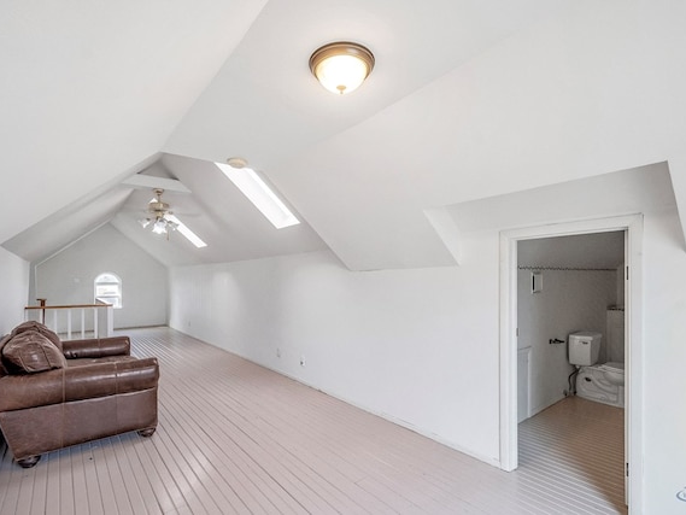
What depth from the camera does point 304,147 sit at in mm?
2526

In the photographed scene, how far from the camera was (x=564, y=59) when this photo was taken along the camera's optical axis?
4.77 feet

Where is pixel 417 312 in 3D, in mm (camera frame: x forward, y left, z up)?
(3340, -678, -505)

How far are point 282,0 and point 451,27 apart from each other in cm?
63

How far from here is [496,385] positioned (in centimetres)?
277

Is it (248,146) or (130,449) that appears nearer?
(248,146)

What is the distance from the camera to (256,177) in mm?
4336

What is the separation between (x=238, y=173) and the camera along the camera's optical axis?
4184 millimetres

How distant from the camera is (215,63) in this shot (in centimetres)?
146

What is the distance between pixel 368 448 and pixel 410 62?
280cm

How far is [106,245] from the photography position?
948 centimetres

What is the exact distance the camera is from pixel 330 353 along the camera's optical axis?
4.38 meters

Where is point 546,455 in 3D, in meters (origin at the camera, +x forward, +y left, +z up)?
(2.94, -1.62, -1.58)

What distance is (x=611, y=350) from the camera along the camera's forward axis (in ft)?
15.3

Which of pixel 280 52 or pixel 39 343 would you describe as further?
pixel 39 343

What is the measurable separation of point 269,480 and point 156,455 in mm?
1036

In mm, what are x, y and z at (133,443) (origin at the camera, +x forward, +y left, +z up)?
(3080, 1793, -1584)

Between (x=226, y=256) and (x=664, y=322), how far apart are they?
6.15 metres

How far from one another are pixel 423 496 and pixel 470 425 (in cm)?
79

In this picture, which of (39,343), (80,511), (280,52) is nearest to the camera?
(280,52)

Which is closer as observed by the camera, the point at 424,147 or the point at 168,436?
the point at 424,147

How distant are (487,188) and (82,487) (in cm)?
327

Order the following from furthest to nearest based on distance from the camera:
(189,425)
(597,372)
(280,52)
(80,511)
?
(597,372)
(189,425)
(80,511)
(280,52)
